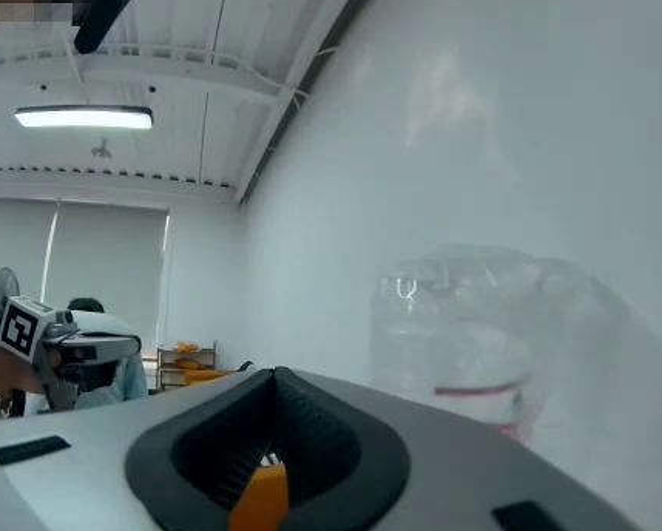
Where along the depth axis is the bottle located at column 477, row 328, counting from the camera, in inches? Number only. 9.7
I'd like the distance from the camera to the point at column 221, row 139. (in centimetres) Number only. 191.1
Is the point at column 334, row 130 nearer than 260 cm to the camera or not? Yes
